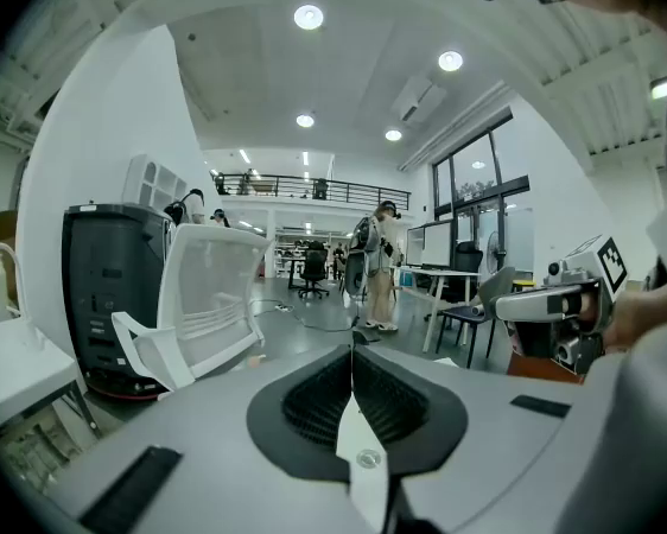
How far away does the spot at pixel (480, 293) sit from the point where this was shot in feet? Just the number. 3.3
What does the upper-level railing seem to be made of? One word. Metal
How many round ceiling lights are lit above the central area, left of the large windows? Four round lights
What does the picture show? A fisheye view from a gripper over a grey surface, looking into a bright, white-walled workspace with chairs, desks, people and an upper level with a railing.
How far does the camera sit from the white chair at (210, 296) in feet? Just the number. 1.9
